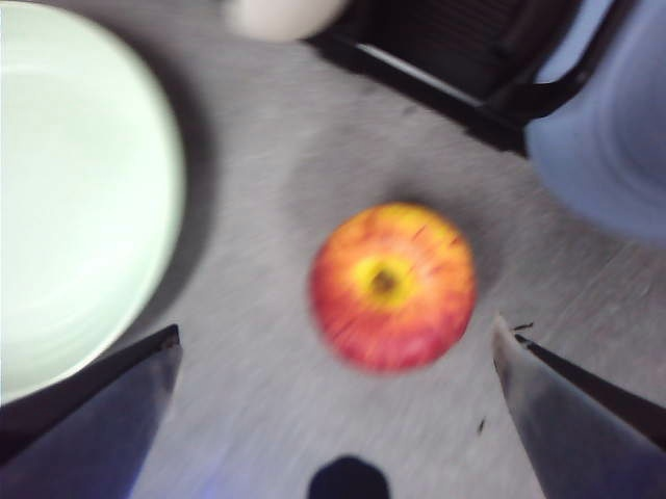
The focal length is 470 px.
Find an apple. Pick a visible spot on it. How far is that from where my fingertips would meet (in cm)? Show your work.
Where the fingertips would meet: pixel (340, 338), depth ≈ 13.4 cm
Apple: pixel (393, 288), depth ≈ 18.4 cm
Forward = object depth − fingertip depth = 18.4 − 13.4 = 5.0 cm
Right of the fingertips ≈ 2.1 cm
Down from the fingertips ≈ -1.0 cm
Distance = √(forward² + right² + down²) = √(5.0² + 2.1² + (-1.0)²) = 5.5 cm
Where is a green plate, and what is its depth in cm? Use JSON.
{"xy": [94, 179], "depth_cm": 24.9}
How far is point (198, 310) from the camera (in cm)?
24.7
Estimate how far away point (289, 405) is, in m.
0.243
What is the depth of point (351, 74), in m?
0.253
